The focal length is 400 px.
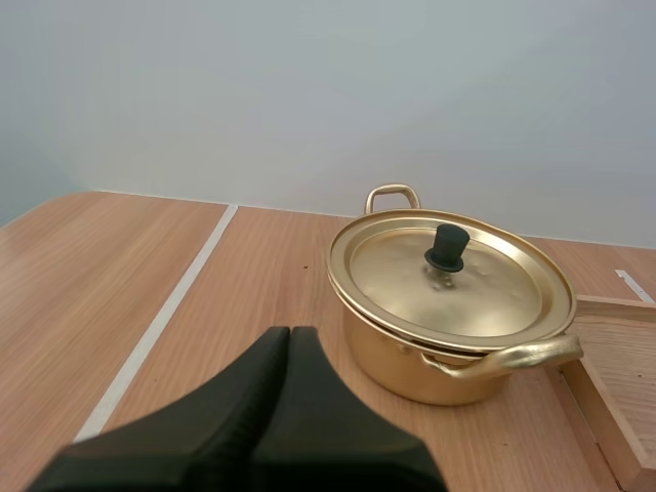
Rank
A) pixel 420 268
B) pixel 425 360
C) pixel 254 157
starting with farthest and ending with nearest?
1. pixel 254 157
2. pixel 420 268
3. pixel 425 360

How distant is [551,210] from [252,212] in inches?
14.03

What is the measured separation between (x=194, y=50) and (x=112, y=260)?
0.23m

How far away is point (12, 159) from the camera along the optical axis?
48.4 cm

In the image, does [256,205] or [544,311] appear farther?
[256,205]

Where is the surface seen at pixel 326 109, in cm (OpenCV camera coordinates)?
(-0.9, -14.5, 42.7)

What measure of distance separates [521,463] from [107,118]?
0.51 m

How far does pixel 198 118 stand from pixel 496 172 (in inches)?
13.39

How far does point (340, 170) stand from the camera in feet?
1.52

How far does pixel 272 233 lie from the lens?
0.45 meters

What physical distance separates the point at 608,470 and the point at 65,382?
34.4cm

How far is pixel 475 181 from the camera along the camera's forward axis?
0.46 metres

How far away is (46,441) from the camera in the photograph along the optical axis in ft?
0.74

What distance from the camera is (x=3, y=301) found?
316 millimetres

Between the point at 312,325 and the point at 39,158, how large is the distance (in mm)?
414

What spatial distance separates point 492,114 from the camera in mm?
417

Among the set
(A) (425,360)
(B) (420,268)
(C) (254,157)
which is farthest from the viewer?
(C) (254,157)

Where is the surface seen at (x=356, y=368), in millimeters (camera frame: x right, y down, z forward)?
(15, 90, 289)

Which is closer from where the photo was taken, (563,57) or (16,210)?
(563,57)

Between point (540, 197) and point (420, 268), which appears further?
point (540, 197)

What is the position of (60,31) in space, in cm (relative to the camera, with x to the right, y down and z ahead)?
(-28.0, -21.9, 40.3)

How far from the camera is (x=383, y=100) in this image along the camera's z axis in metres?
0.42

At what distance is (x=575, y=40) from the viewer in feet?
1.23
